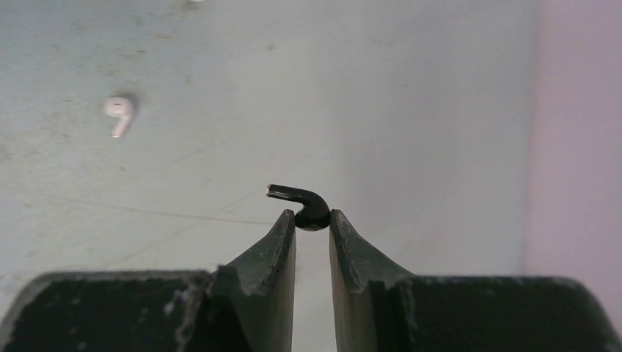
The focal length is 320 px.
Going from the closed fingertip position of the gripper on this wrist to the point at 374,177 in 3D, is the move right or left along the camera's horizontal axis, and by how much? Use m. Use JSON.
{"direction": "right", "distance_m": 0.074}

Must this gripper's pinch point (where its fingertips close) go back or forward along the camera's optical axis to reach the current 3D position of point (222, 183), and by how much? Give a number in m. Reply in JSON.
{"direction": "forward", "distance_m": 0.148}

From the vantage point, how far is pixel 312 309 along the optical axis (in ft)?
1.320

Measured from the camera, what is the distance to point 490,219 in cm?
53.1

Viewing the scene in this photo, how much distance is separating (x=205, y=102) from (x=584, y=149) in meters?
0.517

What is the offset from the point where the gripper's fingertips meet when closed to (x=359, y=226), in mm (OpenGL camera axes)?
(58, -44, -246)

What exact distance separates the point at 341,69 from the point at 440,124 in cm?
16.7

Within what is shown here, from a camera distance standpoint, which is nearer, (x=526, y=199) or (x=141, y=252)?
(x=141, y=252)

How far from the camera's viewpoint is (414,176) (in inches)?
16.28

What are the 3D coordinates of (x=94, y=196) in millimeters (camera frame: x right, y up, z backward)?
(-177, -16, -252)

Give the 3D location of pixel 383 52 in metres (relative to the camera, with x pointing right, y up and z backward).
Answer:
(0.074, 0.132, -0.335)

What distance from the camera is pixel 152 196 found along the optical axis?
10.73 inches

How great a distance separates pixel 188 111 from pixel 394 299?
26.6cm

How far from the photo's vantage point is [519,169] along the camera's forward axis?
525 millimetres

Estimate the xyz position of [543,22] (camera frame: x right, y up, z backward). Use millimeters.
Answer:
(314, 211, -428)

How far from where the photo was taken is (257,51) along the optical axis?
276mm

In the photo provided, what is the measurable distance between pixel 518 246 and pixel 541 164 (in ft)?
0.586

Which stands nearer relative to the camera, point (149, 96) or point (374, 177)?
point (149, 96)

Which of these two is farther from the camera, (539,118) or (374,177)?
(539,118)

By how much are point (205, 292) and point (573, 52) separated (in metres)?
0.548

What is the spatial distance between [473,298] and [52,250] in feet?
1.039

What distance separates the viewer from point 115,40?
0.227 m

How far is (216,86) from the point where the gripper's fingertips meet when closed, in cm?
17.3

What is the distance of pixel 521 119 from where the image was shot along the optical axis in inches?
19.08

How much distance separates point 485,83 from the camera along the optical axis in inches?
16.66

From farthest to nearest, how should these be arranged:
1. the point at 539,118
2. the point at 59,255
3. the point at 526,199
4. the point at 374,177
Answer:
the point at 526,199 > the point at 539,118 > the point at 374,177 > the point at 59,255

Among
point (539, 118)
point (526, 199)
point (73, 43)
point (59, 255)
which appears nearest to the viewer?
point (73, 43)
